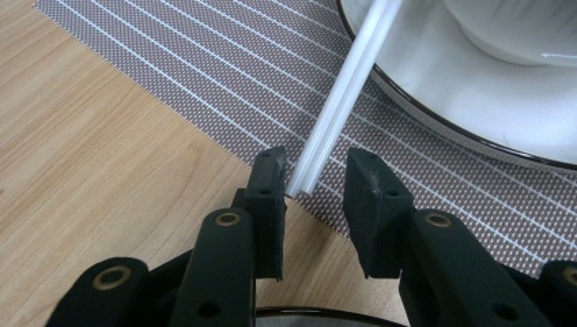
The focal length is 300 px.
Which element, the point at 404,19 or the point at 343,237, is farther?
the point at 404,19

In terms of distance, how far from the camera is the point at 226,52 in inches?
6.35

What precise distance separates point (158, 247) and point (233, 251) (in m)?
0.08

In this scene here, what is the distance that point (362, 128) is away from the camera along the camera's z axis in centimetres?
13.8

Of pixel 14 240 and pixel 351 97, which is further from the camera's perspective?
pixel 14 240

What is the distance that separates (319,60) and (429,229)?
114mm

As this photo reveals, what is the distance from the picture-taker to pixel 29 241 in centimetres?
12.7

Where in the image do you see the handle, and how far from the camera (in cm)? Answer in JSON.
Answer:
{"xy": [350, 90], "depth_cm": 10.2}

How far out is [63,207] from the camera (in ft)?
0.43

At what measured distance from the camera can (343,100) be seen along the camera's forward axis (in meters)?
0.10

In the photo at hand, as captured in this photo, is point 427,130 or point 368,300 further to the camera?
point 427,130

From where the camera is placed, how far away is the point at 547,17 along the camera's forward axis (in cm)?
9.1

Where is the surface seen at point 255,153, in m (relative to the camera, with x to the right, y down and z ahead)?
(-0.015, -0.005, 0.137)

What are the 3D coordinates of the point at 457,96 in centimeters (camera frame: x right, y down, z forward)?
(7.6, -3.1, 13.2)

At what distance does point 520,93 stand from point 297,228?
0.380 feet

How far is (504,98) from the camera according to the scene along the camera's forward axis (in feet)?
0.43

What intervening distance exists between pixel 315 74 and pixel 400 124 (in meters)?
0.05

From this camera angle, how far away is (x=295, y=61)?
6.14 inches
